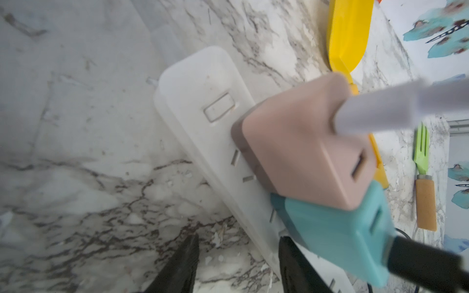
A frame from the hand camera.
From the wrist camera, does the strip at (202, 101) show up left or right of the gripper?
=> left
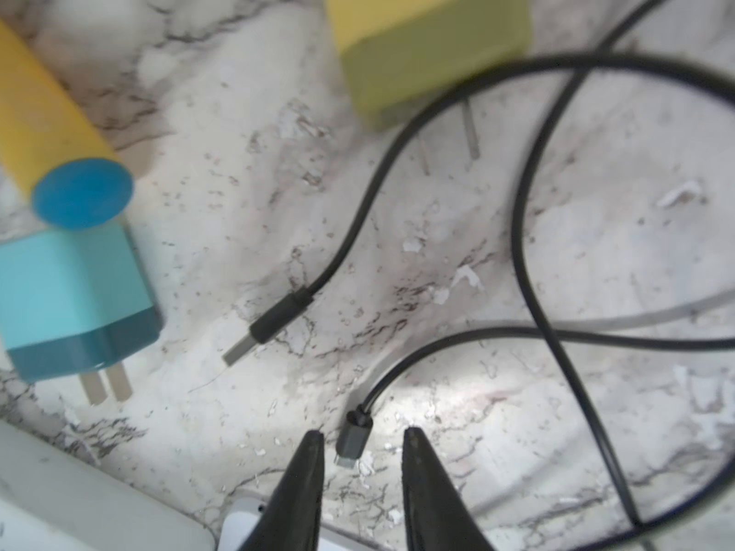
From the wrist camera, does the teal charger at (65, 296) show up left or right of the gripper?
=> left
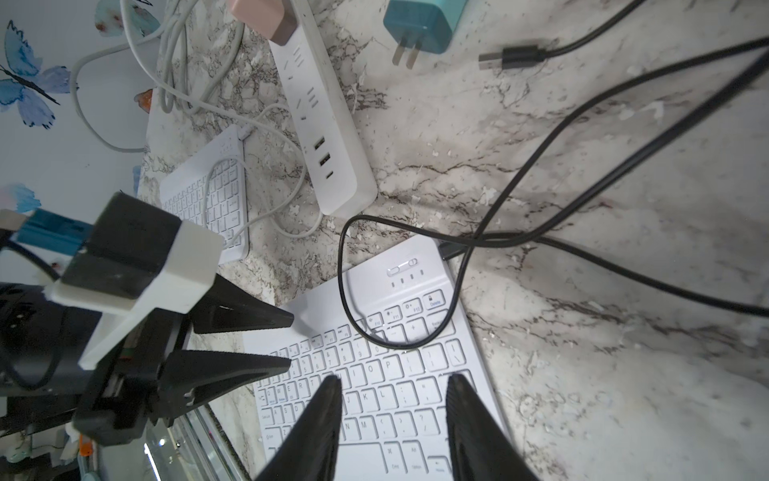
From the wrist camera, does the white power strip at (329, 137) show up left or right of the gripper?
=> left
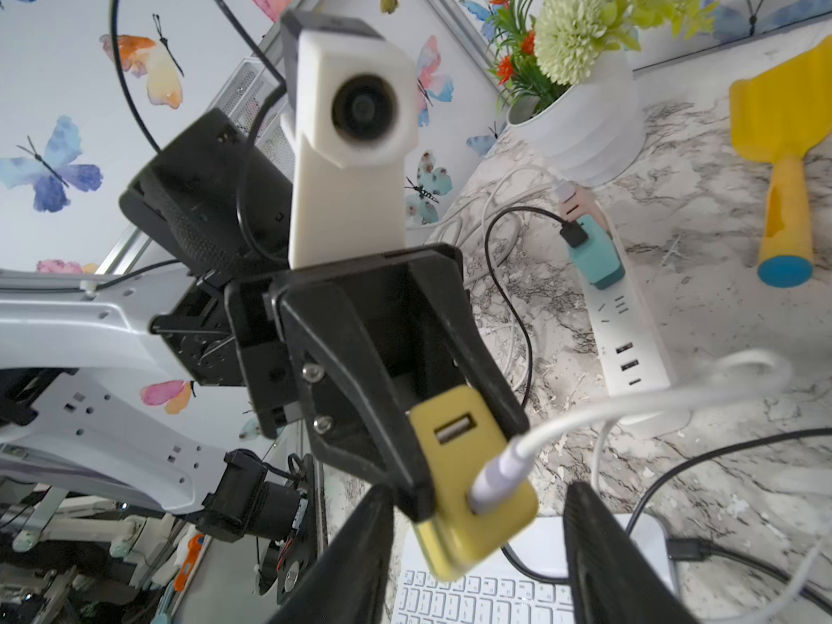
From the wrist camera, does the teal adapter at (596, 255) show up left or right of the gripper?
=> right
